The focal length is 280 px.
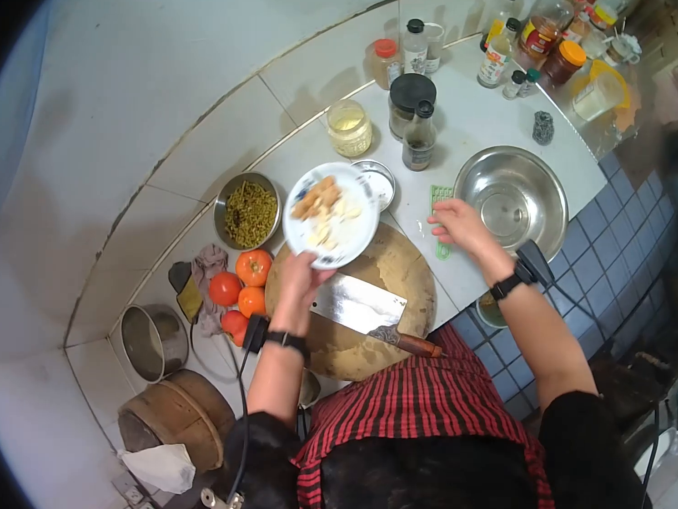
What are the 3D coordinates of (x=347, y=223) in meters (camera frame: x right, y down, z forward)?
(0.015, -0.055, 0.505)

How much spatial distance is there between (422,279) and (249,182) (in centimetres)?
48.4

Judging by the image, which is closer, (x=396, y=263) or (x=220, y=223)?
(x=396, y=263)

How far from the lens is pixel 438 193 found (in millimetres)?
599

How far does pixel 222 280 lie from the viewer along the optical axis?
65.2cm

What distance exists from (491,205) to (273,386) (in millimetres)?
599

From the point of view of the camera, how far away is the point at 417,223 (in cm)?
63.0

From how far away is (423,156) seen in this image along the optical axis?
542 mm

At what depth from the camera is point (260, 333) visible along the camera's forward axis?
0.432m

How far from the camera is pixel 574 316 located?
3.966ft

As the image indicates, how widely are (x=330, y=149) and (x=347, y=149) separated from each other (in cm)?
13.9

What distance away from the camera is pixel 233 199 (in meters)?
0.671

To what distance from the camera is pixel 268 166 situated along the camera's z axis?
0.727 m

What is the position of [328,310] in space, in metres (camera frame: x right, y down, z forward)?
(-0.023, 0.121, 0.604)

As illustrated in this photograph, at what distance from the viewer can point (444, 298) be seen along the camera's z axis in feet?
1.978

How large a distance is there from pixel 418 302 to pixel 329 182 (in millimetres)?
301

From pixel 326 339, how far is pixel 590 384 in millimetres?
518

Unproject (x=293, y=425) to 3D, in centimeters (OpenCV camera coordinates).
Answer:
(-7.9, 25.8, 36.8)

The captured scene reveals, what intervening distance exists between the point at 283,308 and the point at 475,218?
33.6 centimetres

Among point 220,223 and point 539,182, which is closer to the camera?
point 539,182
